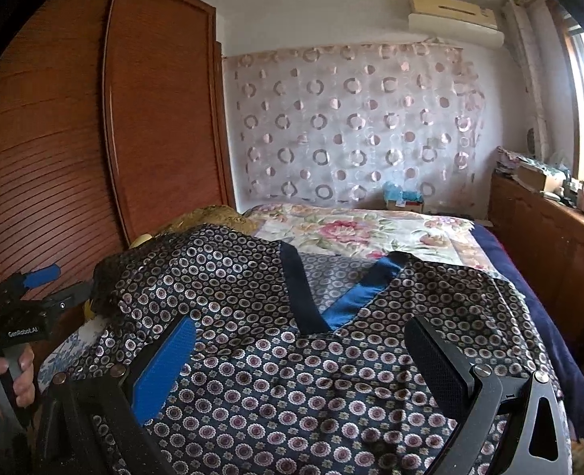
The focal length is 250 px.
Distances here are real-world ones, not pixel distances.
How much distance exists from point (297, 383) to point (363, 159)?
2.01 metres

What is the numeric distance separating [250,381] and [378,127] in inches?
80.49

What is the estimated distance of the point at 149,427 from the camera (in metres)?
0.15

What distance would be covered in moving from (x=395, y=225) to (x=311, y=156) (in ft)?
3.79

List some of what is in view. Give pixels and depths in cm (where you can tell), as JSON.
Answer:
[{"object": "dark blue shirt", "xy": [286, 383], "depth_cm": 21.3}, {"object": "flowered sheet", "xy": [362, 231], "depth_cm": 118.2}, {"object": "bed", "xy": [550, 327]}]

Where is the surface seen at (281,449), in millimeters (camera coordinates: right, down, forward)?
(-11, 170, 146)

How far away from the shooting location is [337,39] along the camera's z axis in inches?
62.37

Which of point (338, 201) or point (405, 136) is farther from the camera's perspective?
point (338, 201)

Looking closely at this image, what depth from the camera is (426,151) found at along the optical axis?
1.74m

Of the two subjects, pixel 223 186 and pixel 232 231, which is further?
pixel 223 186

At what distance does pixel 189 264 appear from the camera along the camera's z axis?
0.37m

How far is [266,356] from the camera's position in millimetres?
246

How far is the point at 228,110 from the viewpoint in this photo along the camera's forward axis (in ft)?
7.10

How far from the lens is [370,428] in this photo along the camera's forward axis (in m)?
0.16

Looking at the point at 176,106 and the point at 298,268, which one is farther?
the point at 176,106

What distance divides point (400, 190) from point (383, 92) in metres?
0.84

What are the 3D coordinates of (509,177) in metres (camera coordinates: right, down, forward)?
(1.689, -0.498, 1.342)

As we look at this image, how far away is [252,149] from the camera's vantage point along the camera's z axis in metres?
2.25
